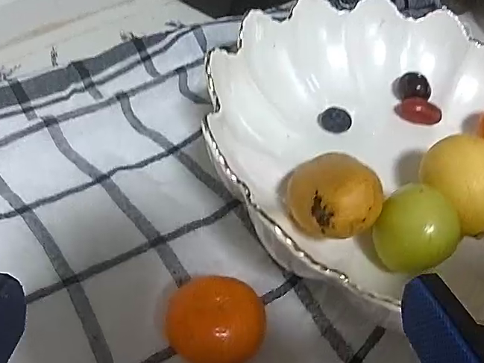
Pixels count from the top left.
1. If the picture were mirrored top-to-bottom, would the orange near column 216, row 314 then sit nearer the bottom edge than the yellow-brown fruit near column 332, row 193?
no
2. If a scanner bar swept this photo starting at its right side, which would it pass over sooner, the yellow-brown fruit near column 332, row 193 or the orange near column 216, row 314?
the yellow-brown fruit
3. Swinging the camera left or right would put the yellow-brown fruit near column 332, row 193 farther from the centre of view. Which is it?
left
